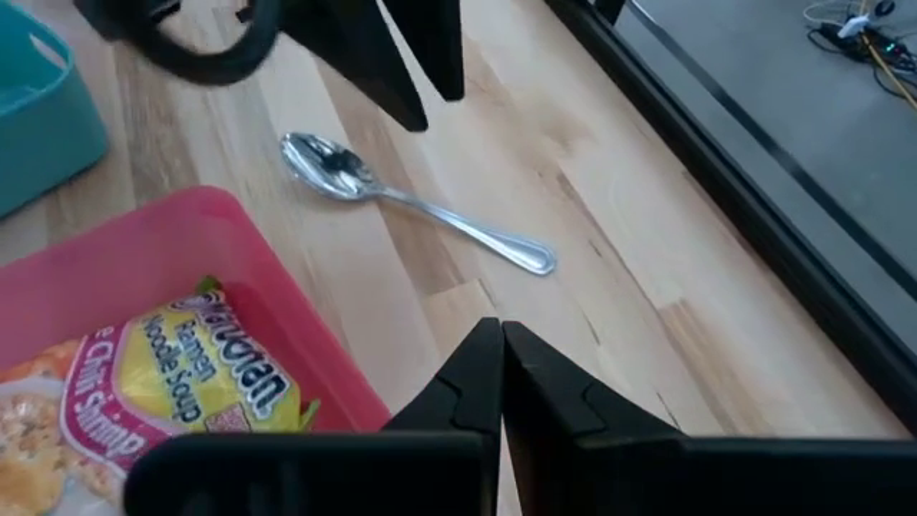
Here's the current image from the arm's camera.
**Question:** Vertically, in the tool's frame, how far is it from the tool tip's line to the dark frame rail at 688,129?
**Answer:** 2.5 centimetres up

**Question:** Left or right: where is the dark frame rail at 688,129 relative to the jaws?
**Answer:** right

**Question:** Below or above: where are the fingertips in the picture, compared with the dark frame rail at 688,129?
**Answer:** below

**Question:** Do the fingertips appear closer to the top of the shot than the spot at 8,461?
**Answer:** yes

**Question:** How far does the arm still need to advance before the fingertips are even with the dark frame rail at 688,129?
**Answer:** roughly 26.2 centimetres

